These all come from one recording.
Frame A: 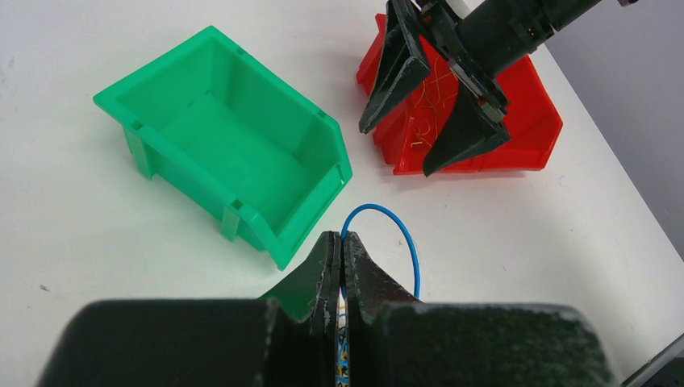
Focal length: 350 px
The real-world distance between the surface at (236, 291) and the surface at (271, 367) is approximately 285 mm.
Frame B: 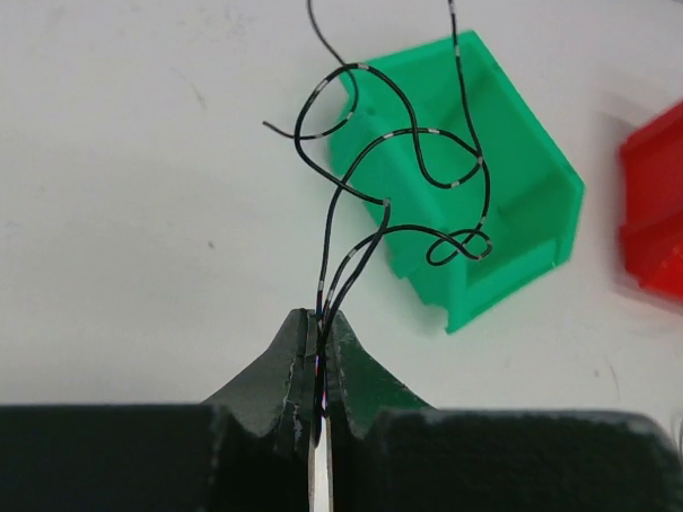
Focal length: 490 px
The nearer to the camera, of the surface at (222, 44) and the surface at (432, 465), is the surface at (432, 465).
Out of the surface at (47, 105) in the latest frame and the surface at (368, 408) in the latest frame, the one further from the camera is the surface at (47, 105) in the latest frame.
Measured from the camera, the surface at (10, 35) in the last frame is 346 mm away.
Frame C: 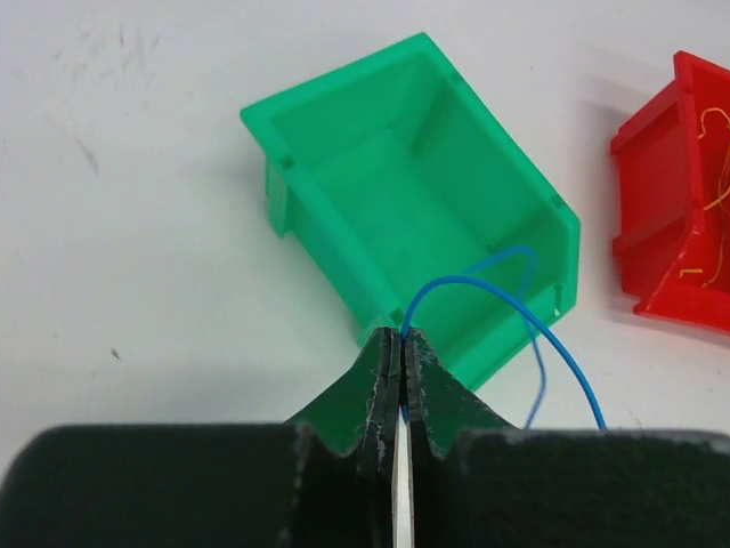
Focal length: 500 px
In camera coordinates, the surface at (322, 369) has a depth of 286 mm.
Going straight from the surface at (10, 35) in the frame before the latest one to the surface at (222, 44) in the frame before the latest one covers 152 mm.
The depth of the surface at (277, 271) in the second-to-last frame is 338 mm.
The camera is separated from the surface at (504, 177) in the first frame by 484 mm.
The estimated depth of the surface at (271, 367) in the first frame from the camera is 34 mm.
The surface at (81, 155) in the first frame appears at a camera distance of 296 mm.
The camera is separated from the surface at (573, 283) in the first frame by 448 mm.
